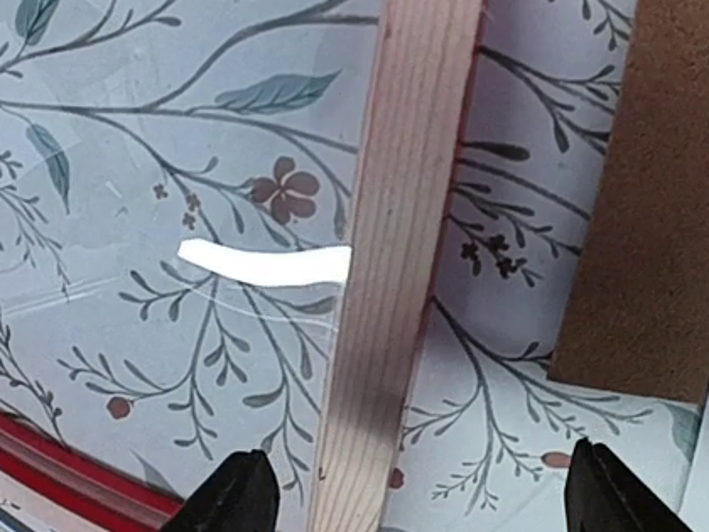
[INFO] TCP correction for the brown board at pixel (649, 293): 4.9cm right, 1.8cm up.
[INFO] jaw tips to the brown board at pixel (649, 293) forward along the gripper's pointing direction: 3.0cm.
